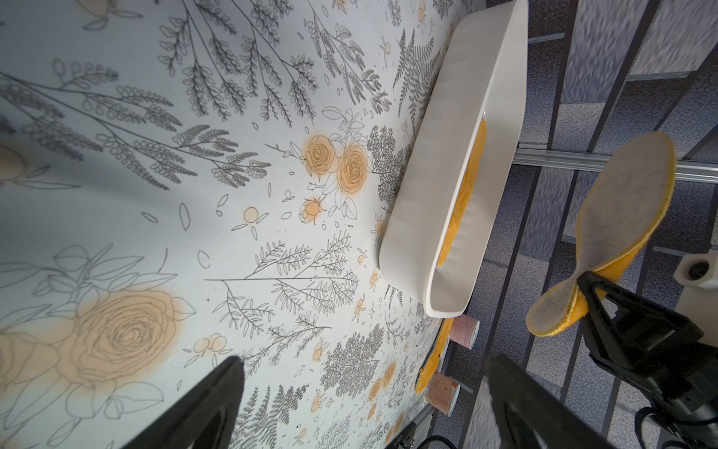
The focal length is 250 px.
> Work out whether the point at (x=477, y=252) or the point at (x=590, y=317) is the more distant one.
The point at (x=477, y=252), by depth.
> Could you estimate how much farther the point at (x=595, y=376) is from the camera than the point at (x=331, y=108)? Use centimeters.
Around 42.5 centimeters, I think.
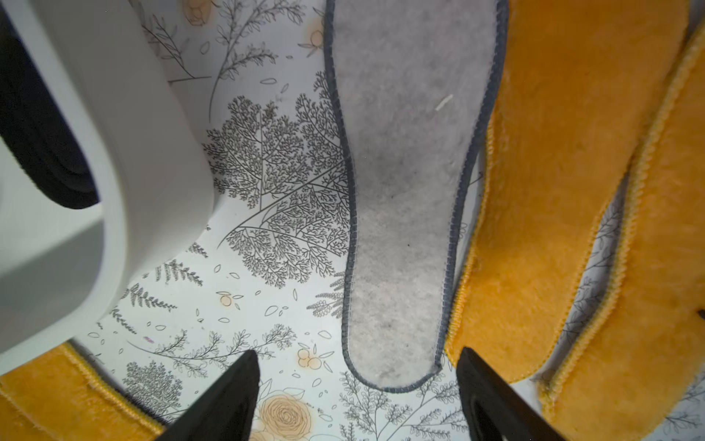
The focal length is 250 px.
> Work out whether the point at (x=246, y=190) or the point at (x=472, y=47) is the more distant one.
The point at (x=246, y=190), by depth.
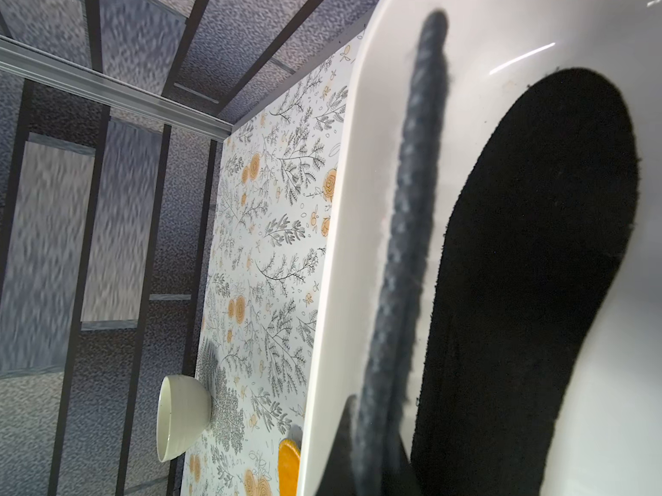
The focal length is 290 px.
> Work out whether the point at (x=464, y=292) or the point at (x=238, y=475) is the more distant one.
The point at (x=238, y=475), by depth.
